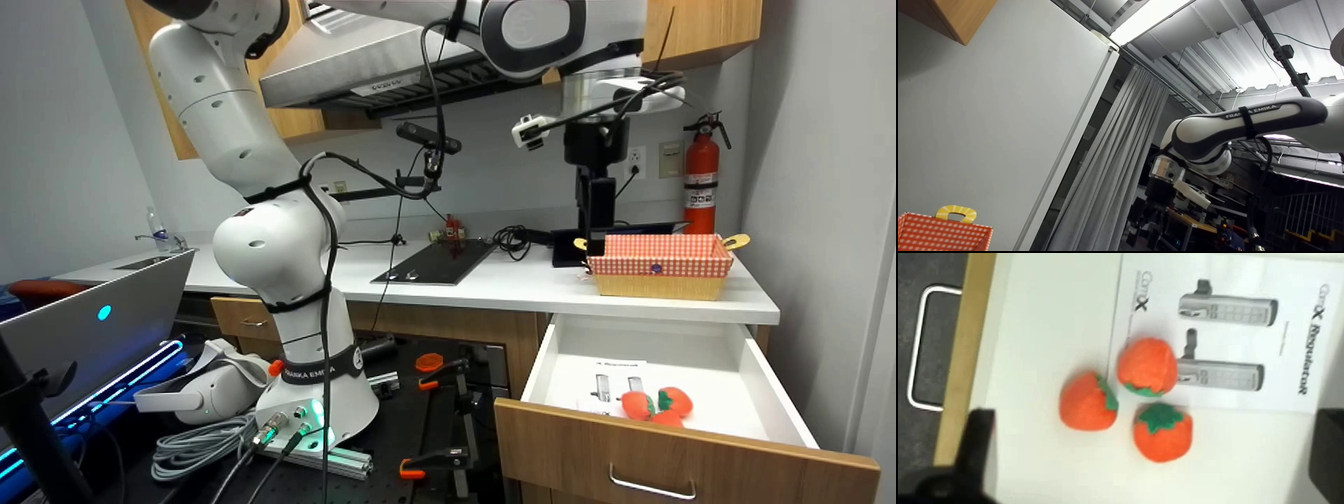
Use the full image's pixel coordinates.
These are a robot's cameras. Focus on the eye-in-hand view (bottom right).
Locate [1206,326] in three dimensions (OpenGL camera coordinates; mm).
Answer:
(78, 49, -558)

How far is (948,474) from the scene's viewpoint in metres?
0.117

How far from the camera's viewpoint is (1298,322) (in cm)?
57.7

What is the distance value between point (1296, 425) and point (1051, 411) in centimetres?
24.4

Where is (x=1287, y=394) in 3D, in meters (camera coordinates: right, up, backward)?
(0.159, -0.015, -0.598)

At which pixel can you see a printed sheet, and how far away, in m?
(1232, 336), 0.567 m

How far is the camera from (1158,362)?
51.4 cm

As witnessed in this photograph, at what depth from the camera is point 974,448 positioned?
13.1 centimetres

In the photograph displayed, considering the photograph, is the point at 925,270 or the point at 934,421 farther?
the point at 934,421

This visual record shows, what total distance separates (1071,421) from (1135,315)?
11.3cm

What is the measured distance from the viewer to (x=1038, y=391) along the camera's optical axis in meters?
0.548

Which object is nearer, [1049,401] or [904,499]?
[904,499]

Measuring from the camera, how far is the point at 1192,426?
55.2 centimetres

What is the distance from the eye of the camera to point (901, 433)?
4.214 ft

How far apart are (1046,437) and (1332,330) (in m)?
0.290

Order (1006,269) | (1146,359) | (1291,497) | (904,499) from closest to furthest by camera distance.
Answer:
(904,499) < (1006,269) < (1146,359) < (1291,497)

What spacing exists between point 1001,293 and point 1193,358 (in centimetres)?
20.9

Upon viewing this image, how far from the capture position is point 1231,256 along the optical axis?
0.540 metres
